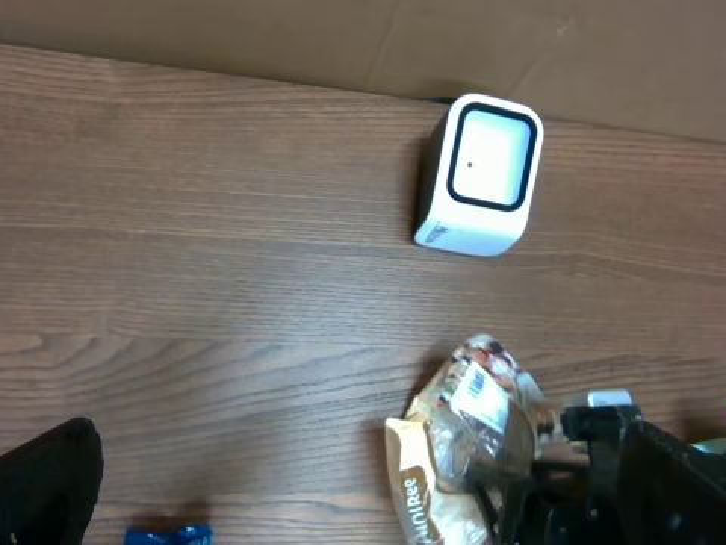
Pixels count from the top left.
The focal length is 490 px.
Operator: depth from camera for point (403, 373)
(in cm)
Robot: Roughly 43.7 cm.
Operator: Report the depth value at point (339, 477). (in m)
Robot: Roughly 0.403 m.
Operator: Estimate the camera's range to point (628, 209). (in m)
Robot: Roughly 0.537 m.
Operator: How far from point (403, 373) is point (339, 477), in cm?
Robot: Roughly 10.2 cm.
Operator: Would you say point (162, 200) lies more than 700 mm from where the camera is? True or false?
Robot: False.
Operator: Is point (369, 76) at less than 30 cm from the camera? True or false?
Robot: False.
